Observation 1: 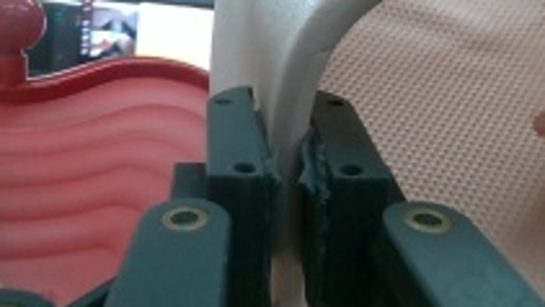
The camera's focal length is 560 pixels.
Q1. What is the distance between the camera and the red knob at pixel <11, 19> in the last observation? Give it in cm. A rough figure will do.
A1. ~26 cm.

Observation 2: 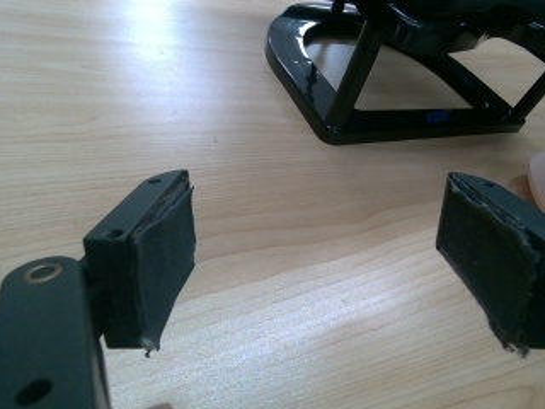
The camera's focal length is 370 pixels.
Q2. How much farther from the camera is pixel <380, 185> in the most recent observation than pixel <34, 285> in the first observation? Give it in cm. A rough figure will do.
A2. 6 cm.

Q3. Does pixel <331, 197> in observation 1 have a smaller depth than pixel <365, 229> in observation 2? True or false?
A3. True.

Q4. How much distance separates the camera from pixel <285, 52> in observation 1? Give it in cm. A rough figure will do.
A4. ~10 cm.

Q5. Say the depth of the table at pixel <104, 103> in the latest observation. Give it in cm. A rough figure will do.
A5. ~26 cm.

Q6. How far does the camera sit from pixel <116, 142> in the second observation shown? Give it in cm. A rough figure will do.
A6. ~24 cm.

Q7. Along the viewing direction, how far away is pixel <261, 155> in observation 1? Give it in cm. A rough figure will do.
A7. ~9 cm.

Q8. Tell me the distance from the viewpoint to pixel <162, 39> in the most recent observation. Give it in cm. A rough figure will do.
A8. ~33 cm.

